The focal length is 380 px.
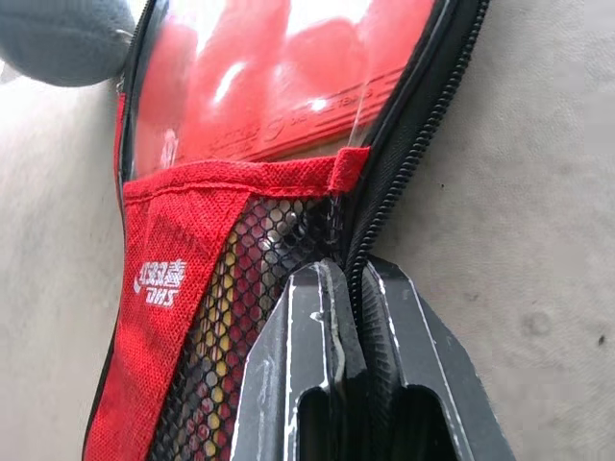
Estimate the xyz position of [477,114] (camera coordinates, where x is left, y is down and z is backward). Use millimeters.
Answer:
(-46, -30, -99)

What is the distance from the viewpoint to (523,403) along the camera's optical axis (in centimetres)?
8.1

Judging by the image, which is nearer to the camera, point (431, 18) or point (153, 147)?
point (431, 18)

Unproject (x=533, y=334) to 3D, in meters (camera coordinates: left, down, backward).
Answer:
(-0.051, 0.023, -0.083)

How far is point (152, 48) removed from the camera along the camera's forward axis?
170 millimetres

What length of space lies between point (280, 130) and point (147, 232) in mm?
63

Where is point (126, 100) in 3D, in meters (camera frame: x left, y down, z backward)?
(0.083, -0.062, -0.178)

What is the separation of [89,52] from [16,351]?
203 mm

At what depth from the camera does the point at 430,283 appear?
9.8 cm

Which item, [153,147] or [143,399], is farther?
[153,147]

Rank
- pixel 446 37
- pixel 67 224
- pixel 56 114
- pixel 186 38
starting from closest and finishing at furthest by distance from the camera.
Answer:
pixel 446 37
pixel 186 38
pixel 67 224
pixel 56 114

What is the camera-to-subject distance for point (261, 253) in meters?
0.102

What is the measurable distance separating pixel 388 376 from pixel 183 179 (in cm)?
9.7

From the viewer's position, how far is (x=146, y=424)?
0.369 ft

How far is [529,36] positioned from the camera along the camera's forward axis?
95 millimetres

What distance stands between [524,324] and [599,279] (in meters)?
0.017

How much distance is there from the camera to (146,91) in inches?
6.57

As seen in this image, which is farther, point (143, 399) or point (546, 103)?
point (143, 399)

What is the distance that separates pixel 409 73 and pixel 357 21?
1.08 inches

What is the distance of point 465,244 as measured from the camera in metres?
0.095

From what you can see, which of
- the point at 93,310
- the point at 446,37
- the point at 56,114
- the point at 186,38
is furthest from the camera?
the point at 56,114

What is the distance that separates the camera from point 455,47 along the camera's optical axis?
0.278 ft

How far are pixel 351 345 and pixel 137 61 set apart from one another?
0.169 meters
